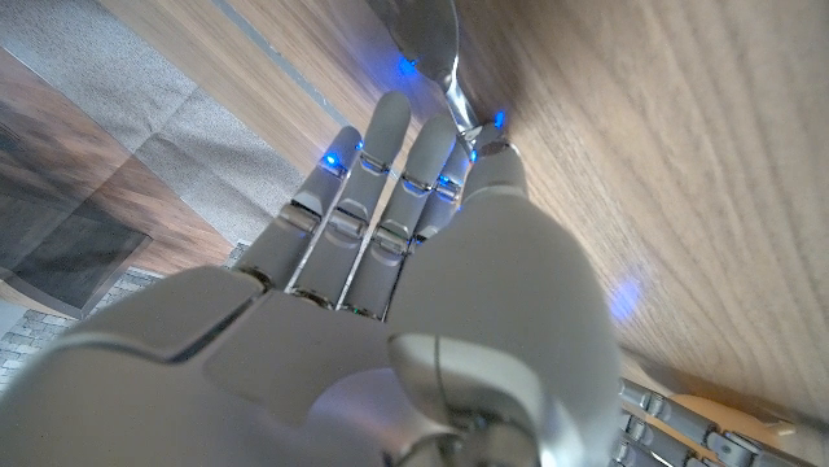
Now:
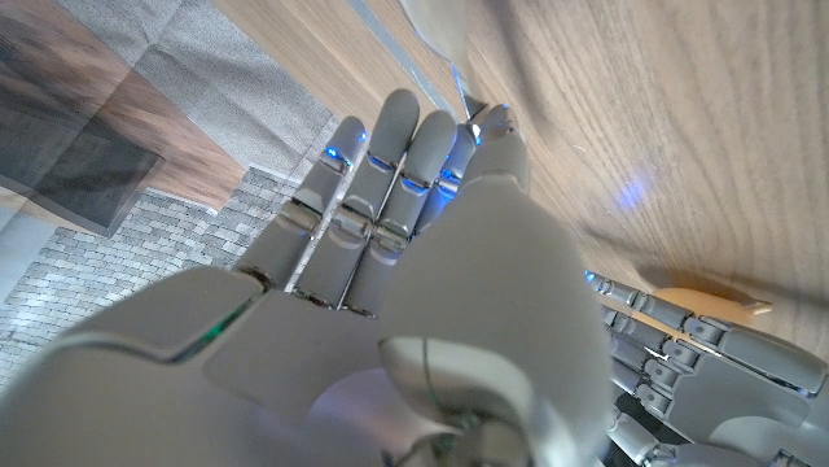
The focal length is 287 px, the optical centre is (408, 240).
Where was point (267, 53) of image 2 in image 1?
[263, 140]
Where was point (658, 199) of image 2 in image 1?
[647, 308]
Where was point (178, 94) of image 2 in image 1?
[173, 176]
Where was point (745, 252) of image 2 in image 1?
[752, 371]
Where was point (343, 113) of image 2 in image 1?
hidden
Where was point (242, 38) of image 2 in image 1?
[242, 126]
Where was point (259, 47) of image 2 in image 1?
[256, 134]
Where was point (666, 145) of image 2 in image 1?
[645, 265]
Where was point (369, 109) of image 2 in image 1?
hidden
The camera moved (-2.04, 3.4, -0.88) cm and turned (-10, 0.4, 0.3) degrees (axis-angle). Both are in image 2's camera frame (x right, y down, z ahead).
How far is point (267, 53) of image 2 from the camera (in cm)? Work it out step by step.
In image 1: (263, 140)
Lens distortion: small, but non-square pixels can throw off triangulation
Estimated depth ≈ 40.7 cm
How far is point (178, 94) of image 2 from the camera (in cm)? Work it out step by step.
In image 1: (173, 176)
Lens distortion: small, but non-square pixels can throw off triangulation
Estimated depth ≈ 38.8 cm
